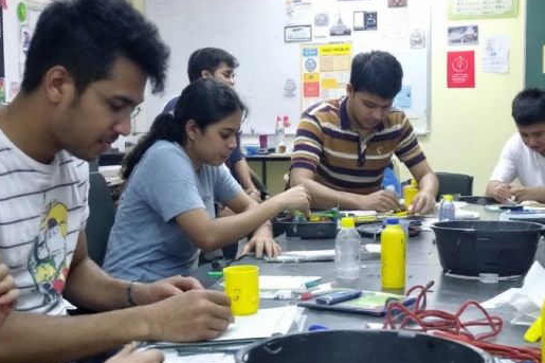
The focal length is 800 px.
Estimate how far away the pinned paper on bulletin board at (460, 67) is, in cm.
520.3
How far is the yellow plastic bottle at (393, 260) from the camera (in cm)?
176.5
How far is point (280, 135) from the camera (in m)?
5.42
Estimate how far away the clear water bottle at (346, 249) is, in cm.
196.2
